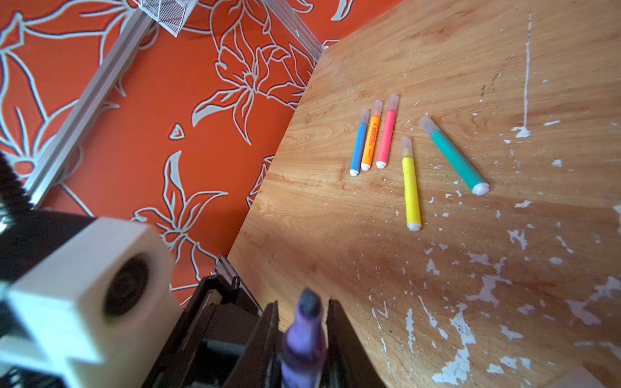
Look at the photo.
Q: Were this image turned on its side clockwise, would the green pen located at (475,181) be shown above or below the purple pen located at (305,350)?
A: below
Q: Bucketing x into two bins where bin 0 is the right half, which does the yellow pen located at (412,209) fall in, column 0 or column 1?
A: column 0
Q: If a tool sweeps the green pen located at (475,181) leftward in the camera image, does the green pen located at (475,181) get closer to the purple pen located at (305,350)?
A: yes
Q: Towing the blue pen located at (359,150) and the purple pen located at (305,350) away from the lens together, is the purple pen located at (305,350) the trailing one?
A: yes
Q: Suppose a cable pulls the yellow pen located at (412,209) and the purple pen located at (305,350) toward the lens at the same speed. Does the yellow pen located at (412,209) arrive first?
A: no
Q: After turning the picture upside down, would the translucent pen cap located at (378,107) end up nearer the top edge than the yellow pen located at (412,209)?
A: no
